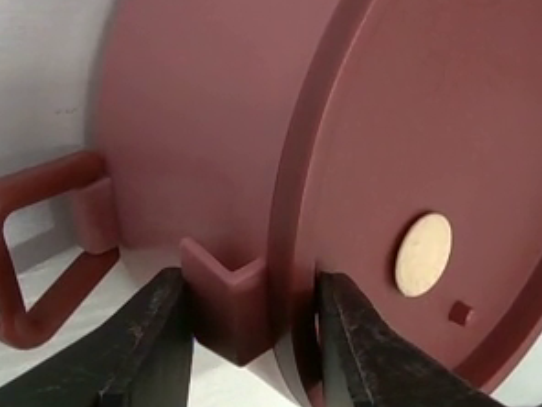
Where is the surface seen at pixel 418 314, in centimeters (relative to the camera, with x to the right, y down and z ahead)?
(4.0, 3.0, 19.3)

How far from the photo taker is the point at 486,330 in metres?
0.225

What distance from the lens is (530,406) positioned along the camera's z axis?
0.437 m

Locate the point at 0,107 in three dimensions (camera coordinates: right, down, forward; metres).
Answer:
(-0.057, -0.020, 0.151)

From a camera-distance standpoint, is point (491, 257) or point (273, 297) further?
point (491, 257)

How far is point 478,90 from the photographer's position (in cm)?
17.2

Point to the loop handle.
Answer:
[22, 261]

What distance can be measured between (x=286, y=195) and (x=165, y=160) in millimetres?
33

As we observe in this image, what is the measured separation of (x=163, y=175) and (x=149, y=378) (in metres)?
0.061

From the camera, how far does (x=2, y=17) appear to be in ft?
0.476

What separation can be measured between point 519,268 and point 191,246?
13.2 cm

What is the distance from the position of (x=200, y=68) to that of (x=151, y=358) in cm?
5.9

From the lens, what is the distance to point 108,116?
0.157m

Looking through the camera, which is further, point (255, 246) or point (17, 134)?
point (17, 134)

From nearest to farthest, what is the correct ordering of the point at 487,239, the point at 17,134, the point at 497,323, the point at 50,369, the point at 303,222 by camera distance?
the point at 50,369 < the point at 303,222 < the point at 17,134 < the point at 487,239 < the point at 497,323

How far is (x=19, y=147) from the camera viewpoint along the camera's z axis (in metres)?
0.157

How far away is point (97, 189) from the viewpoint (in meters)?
0.158

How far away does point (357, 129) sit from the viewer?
145 mm
